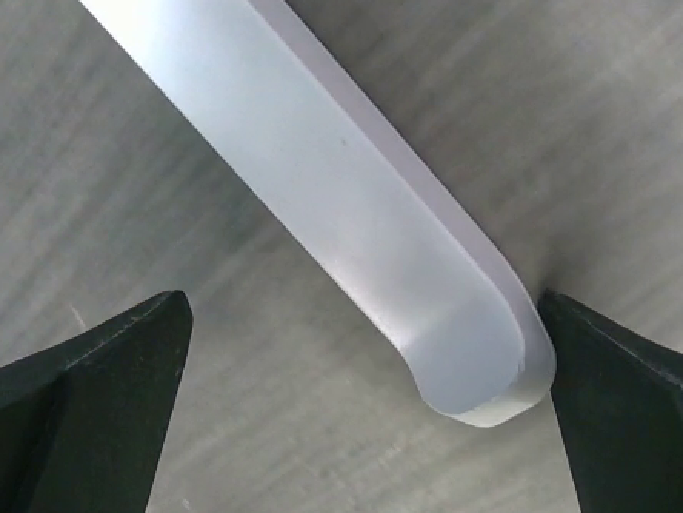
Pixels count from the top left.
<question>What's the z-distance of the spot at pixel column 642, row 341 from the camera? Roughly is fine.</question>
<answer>11 cm</answer>
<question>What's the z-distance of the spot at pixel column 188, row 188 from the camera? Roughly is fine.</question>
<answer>16 cm</answer>
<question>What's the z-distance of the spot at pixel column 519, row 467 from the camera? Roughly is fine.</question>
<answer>17 cm</answer>
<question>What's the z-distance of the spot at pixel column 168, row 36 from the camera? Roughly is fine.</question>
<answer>12 cm</answer>
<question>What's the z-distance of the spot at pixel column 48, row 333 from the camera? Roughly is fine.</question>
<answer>19 cm</answer>
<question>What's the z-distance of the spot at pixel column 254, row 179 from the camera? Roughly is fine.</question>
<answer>13 cm</answer>
